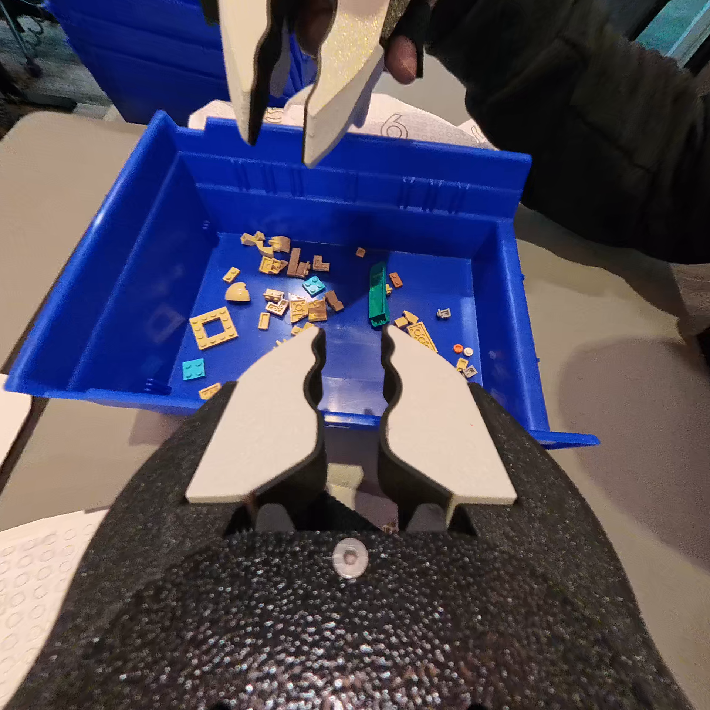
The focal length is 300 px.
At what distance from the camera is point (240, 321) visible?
26.6 centimetres

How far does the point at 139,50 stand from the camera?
0.340 meters

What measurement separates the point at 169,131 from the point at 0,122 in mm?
2182

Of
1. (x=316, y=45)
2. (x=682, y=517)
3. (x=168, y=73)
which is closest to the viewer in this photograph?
(x=316, y=45)

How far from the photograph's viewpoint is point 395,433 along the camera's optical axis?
76 mm

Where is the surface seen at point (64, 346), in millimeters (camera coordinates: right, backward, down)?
(-153, -157, -4)

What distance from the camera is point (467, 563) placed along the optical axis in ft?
0.159

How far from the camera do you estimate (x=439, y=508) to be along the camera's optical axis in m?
0.062

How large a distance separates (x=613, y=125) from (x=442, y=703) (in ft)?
1.165

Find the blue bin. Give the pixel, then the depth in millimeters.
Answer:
(115, 269), 185 millimeters

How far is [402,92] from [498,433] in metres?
0.560

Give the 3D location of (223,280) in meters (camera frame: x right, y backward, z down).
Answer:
(-0.123, -0.278, -0.070)

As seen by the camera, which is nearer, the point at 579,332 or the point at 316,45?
the point at 316,45

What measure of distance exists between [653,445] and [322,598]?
33.3 cm

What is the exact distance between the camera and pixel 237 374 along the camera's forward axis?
0.246 metres

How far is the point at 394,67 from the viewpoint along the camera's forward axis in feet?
0.469

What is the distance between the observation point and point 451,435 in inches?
2.97

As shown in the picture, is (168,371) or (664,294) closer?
(168,371)
